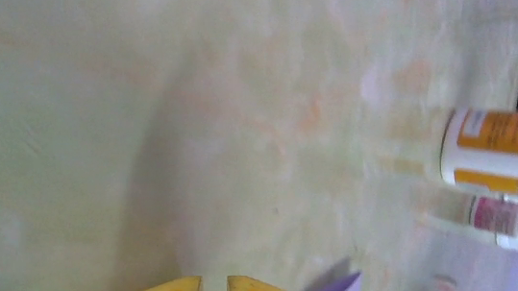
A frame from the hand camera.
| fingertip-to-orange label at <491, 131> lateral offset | 157 millimeters right. |
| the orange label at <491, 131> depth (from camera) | 214 millimeters. |
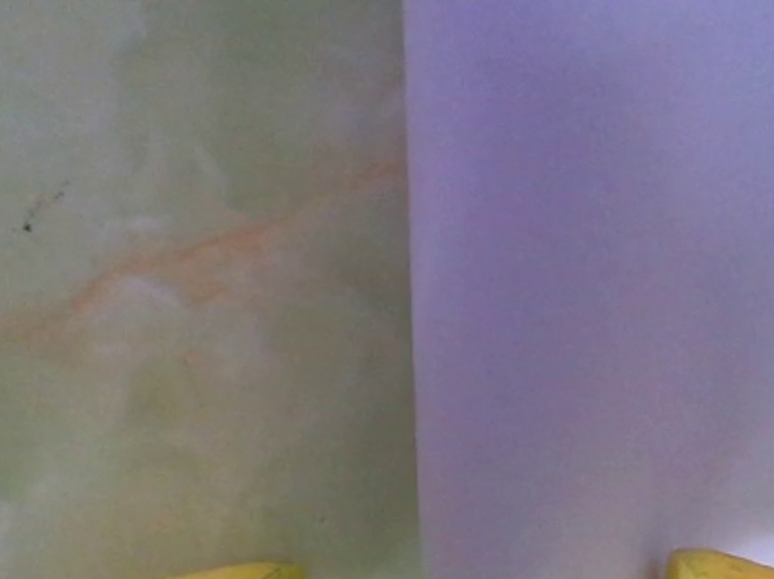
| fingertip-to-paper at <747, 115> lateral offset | 30 millimeters right. |
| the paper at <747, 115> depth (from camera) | 85 millimeters. |
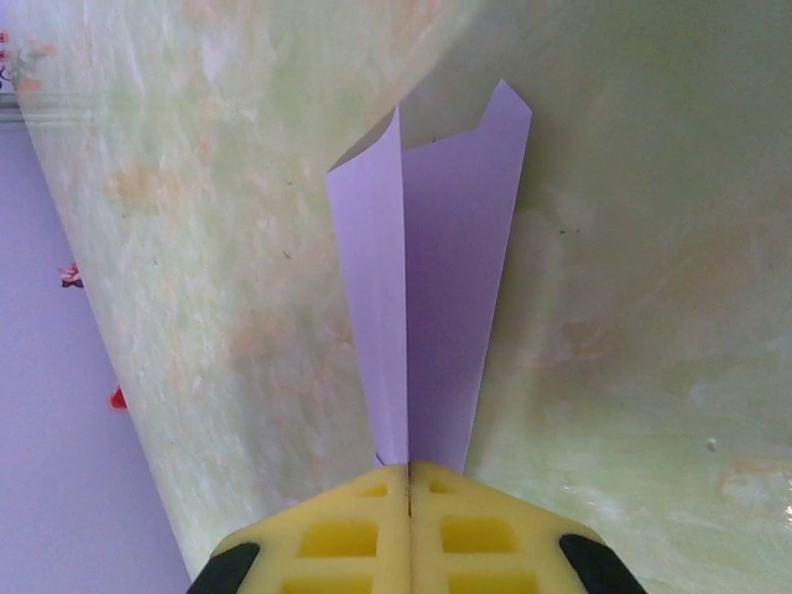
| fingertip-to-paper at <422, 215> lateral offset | 4 millimeters right. |
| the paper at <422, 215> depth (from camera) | 130 millimeters. |
